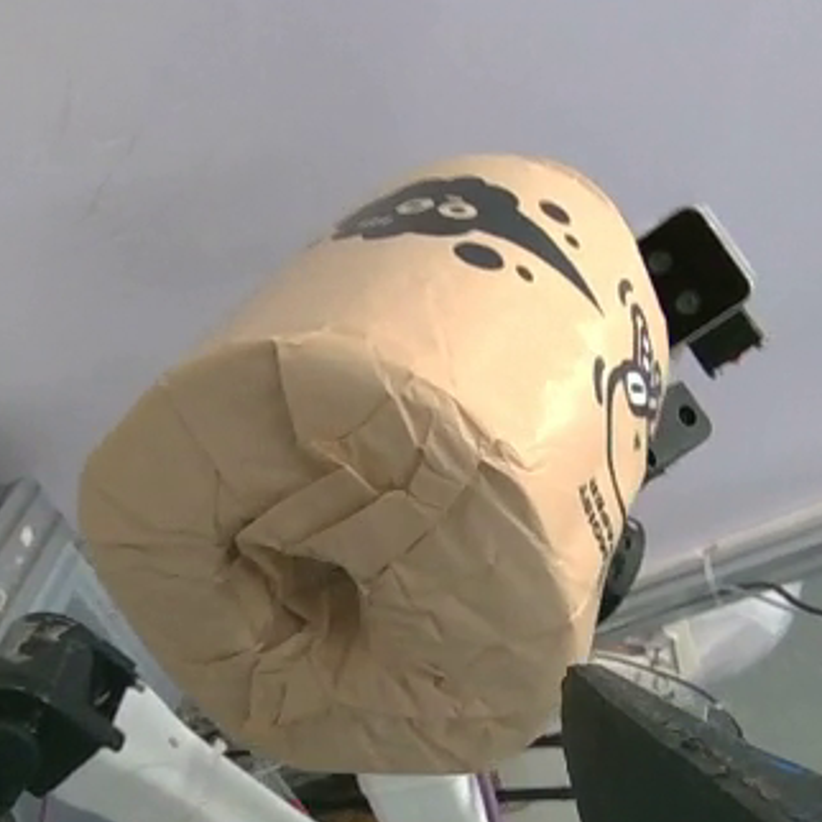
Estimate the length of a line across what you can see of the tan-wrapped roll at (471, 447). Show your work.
Real size ≈ 13.8 cm
Endpoints: (192, 695), (650, 289)
Size in pixels = √((650 − 192)² + (695 − 289)²) = 612 px
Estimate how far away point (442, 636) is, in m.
0.18
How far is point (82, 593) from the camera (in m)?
0.82
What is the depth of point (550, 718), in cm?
18.9
